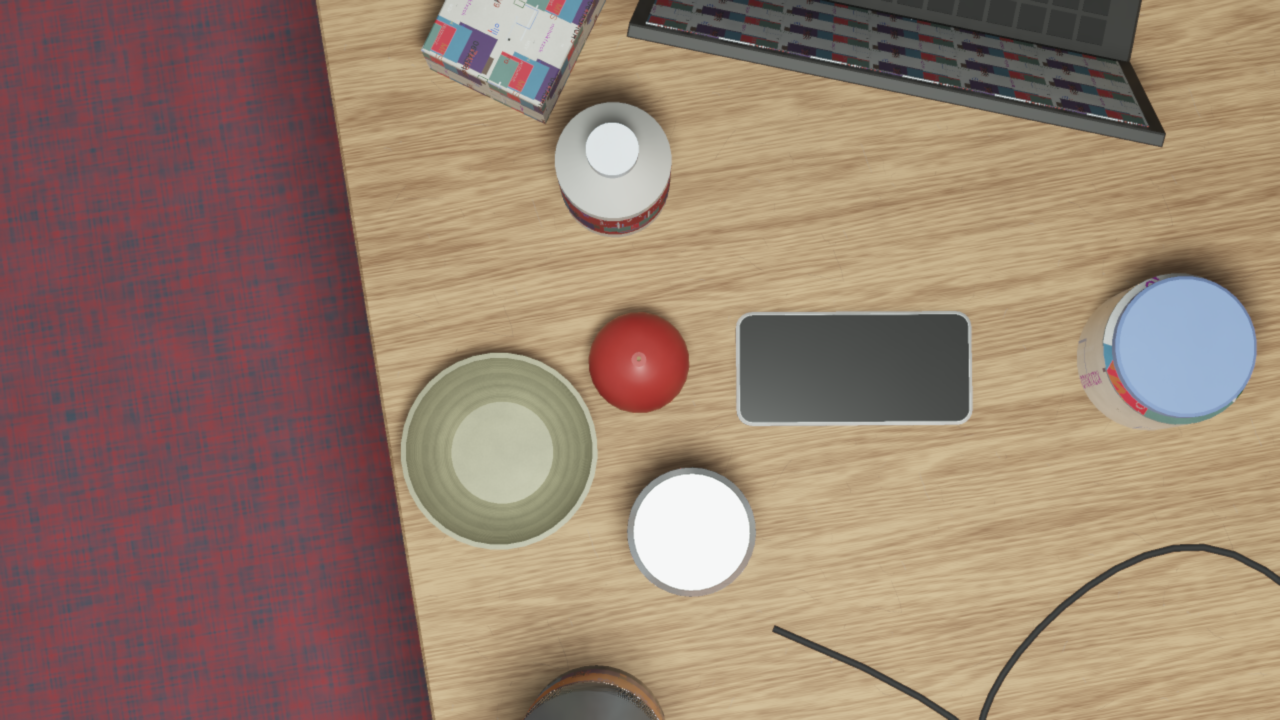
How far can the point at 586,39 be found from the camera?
4.949 feet

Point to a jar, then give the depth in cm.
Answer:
(1167, 352), 138.5 cm

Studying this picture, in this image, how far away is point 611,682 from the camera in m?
1.347

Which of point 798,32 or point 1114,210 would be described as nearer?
point 798,32

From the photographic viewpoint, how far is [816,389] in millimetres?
1489

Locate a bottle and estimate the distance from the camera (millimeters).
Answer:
(613, 169), 1368 millimeters

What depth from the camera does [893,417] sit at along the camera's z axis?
4.881ft

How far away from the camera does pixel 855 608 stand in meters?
1.488

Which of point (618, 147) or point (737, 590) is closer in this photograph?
point (618, 147)

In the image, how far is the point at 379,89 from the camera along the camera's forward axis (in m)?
1.511

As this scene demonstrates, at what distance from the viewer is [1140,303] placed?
54.61 inches

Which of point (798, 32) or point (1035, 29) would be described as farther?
point (1035, 29)

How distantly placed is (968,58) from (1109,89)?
0.084m

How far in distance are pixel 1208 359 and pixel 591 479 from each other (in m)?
0.370

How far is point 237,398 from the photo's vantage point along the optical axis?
2.132m

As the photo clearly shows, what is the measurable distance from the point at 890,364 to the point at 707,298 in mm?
121

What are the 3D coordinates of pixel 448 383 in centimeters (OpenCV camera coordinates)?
(-11.7, 1.4, 147.2)

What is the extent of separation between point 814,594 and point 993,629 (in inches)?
4.42

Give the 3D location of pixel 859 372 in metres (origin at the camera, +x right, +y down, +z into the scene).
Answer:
(0.136, 0.008, 1.490)
